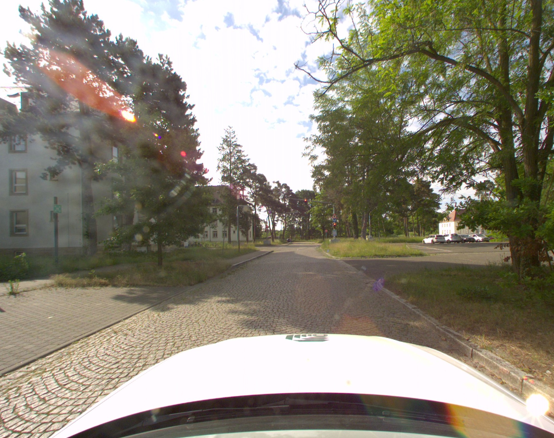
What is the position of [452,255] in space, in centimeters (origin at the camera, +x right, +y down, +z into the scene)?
(1227, 250, 1664)

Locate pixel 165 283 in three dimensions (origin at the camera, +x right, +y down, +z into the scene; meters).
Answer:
(-3.94, 2.35, 9.71)

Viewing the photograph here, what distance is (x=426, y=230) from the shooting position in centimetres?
864

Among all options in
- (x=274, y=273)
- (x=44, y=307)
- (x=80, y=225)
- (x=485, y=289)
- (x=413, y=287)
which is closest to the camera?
(x=485, y=289)

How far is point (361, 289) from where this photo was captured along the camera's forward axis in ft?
23.9

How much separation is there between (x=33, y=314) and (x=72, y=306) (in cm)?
82

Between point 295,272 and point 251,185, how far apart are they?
45641mm

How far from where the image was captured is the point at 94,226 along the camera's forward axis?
68.6ft

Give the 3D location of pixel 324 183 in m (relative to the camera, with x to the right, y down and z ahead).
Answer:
(1.91, -1.32, 9.87)

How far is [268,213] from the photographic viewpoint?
187 ft

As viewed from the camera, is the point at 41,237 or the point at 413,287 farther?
the point at 41,237

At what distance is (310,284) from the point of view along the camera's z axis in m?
8.19

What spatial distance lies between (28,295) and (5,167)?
23.5 m

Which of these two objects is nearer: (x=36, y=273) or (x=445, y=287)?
(x=445, y=287)

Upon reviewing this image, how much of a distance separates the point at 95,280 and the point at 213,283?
4.15 m

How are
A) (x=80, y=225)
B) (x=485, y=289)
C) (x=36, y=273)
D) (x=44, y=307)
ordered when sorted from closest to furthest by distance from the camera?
1. (x=485, y=289)
2. (x=44, y=307)
3. (x=36, y=273)
4. (x=80, y=225)

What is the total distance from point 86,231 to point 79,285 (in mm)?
13241

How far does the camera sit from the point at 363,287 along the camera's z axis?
25.2ft

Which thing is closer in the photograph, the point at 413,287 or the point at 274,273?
the point at 413,287

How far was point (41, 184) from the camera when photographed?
79.9 feet

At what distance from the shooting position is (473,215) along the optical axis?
378 centimetres

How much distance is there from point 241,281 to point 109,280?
4901mm

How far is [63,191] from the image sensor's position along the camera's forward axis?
2407 cm
